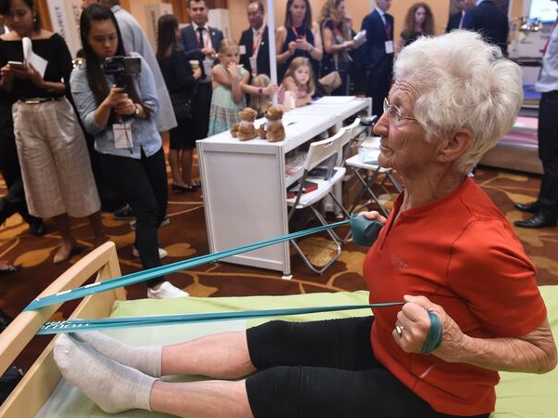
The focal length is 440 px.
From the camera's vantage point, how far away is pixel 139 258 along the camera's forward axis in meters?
3.21

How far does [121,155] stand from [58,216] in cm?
104

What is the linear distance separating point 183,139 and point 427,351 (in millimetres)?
3730

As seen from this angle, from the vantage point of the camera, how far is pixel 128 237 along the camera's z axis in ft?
11.8

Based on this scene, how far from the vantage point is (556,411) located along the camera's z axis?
129 centimetres

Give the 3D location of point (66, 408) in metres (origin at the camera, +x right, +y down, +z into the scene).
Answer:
(-0.63, 0.59, 1.32)

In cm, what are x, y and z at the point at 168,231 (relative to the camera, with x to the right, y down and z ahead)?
(-90, 19, 362)

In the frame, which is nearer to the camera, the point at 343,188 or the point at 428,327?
the point at 428,327

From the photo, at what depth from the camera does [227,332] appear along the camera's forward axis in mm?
1554

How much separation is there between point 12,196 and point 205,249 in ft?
4.50

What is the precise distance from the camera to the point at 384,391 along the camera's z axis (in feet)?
3.61

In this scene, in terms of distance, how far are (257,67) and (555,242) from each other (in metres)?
2.74

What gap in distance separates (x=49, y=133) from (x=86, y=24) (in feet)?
2.66

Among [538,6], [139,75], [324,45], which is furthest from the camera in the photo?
[538,6]

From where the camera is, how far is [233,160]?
2.74 m

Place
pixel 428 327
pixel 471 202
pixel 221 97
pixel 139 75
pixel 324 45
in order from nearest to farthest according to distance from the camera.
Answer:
1. pixel 428 327
2. pixel 471 202
3. pixel 139 75
4. pixel 221 97
5. pixel 324 45

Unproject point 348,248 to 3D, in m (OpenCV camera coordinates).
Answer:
(0.52, 0.30, 3.27)

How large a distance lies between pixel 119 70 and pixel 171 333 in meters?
1.34

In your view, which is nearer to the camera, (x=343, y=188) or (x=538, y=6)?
(x=343, y=188)

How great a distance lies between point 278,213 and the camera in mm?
2760

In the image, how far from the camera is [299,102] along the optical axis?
4.05 meters

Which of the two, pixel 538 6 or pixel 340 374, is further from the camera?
pixel 538 6

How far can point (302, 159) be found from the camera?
3210mm
